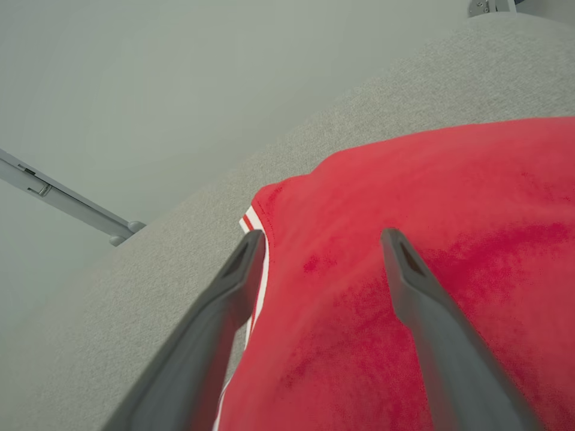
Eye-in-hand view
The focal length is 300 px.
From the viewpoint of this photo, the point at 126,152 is 25.8 inches away.
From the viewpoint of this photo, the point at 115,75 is 21.5 inches away.
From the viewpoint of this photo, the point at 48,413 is 11.5 inches away.
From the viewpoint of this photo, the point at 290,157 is 11.8 inches away.
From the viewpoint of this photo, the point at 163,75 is 21.8 inches away.
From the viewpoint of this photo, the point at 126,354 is 10.3 inches away.
